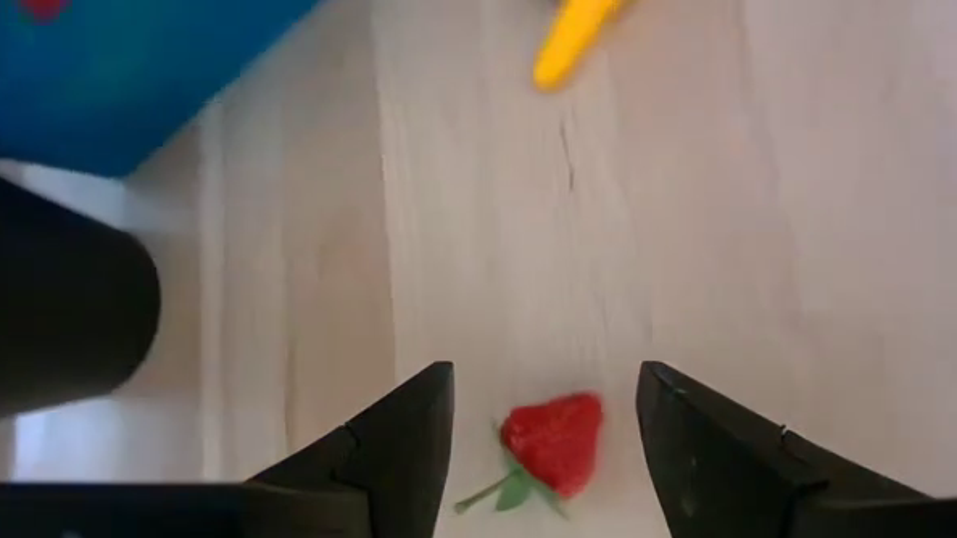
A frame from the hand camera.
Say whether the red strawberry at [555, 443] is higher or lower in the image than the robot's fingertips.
lower
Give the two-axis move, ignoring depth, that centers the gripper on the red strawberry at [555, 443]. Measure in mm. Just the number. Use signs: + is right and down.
(7, 47)
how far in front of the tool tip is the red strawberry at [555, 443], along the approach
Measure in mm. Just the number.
45
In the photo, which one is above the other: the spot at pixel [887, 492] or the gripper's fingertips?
the gripper's fingertips
